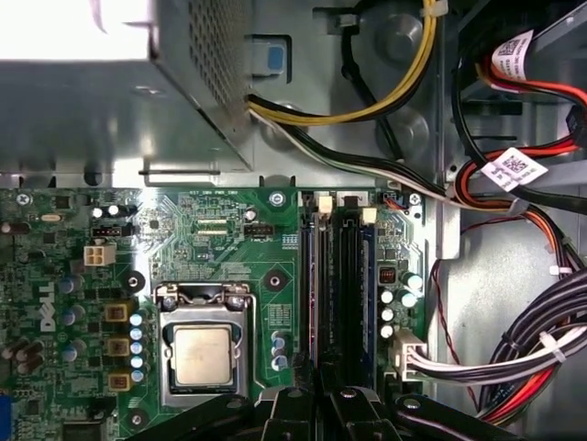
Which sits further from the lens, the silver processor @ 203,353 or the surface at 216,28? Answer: the silver processor @ 203,353
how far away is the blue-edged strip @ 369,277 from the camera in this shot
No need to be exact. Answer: 0.18 m
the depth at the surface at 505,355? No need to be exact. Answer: 0.15 m
